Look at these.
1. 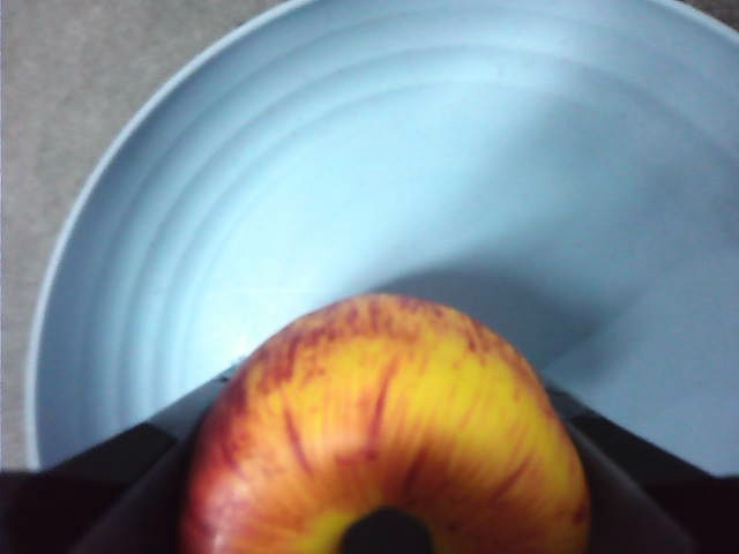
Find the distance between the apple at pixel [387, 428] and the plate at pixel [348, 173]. About 75 millimetres.
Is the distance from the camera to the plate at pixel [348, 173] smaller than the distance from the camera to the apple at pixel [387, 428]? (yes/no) No.
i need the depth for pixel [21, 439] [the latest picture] About 148 millimetres.
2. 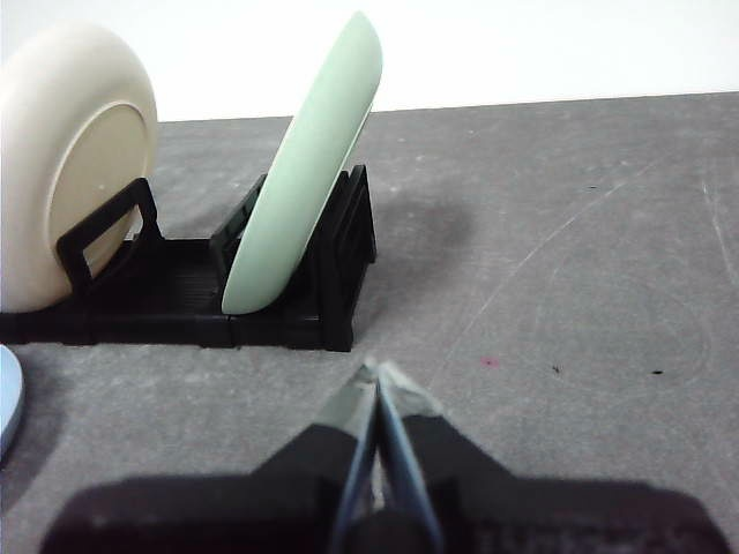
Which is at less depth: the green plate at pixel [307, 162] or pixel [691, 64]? The green plate at pixel [307, 162].
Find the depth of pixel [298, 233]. About 258 millimetres.
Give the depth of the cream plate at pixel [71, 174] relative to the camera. About 308 millimetres.
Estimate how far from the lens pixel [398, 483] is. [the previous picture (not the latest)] About 70 millimetres.
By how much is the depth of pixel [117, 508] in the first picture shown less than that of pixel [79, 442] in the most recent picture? 209 millimetres.
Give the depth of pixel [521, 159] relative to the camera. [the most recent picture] About 546 millimetres.
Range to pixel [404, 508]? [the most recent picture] About 90 millimetres.
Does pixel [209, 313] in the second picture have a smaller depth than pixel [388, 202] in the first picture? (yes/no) No.
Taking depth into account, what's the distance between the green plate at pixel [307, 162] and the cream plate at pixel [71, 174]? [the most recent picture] About 163 millimetres.
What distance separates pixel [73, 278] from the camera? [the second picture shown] About 335 millimetres.
